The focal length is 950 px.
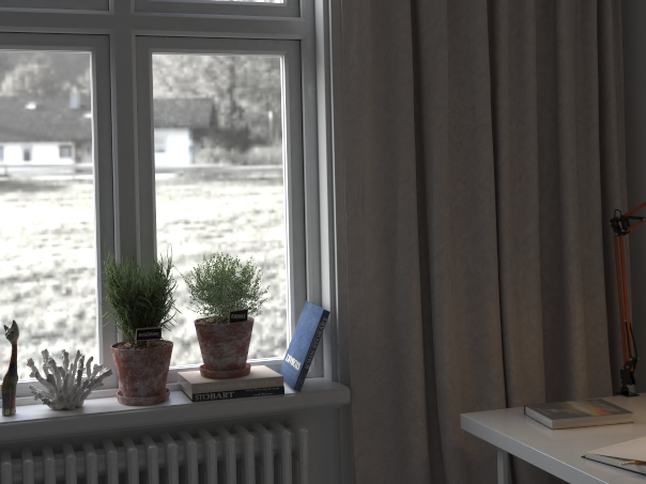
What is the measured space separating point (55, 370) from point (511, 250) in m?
1.22

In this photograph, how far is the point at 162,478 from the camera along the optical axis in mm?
2414

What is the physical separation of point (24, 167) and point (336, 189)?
81cm

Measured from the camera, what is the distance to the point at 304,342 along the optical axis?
2.50m

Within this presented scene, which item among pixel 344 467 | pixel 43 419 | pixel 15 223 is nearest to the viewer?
pixel 43 419

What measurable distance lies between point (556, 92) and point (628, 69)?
26 centimetres

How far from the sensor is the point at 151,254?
2.48 meters

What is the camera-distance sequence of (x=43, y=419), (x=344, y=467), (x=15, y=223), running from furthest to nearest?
(x=344, y=467), (x=15, y=223), (x=43, y=419)

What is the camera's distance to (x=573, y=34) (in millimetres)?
2640

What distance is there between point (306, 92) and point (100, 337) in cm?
85

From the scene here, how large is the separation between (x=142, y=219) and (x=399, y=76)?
0.77 meters

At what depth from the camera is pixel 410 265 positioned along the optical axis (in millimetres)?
2468

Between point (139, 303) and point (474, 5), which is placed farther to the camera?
point (474, 5)

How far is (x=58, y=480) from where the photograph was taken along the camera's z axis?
2258 millimetres

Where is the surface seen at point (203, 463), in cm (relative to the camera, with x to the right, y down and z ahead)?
(-29, 54, 237)

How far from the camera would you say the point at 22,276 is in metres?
2.40

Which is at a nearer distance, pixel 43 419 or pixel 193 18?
pixel 43 419

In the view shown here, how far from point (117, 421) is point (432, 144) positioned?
1048mm

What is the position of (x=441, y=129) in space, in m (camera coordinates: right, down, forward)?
(0.31, -0.29, 2.46)

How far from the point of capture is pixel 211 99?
8.31 ft

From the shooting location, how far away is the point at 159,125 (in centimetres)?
249

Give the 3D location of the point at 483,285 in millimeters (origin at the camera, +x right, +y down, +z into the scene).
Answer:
(429, 116, 2550)
